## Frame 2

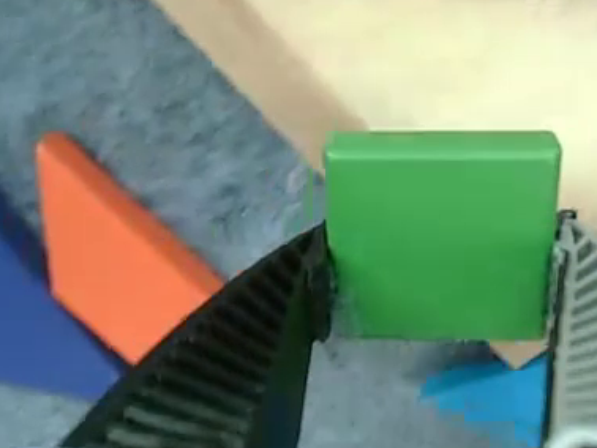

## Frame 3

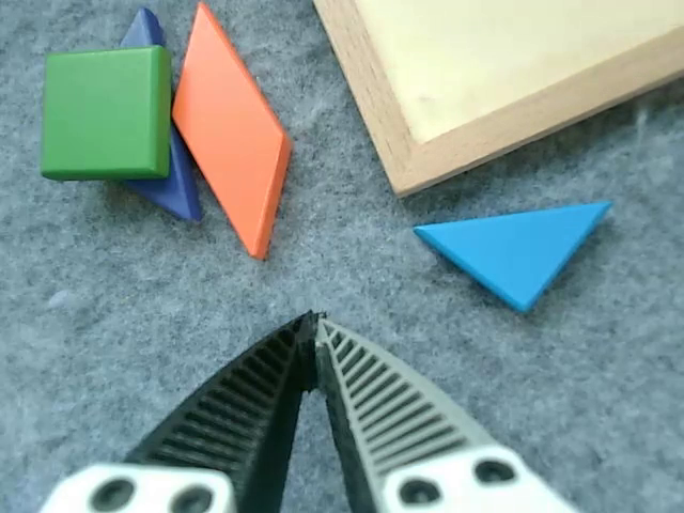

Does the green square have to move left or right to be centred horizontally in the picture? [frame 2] left
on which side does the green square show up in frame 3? left
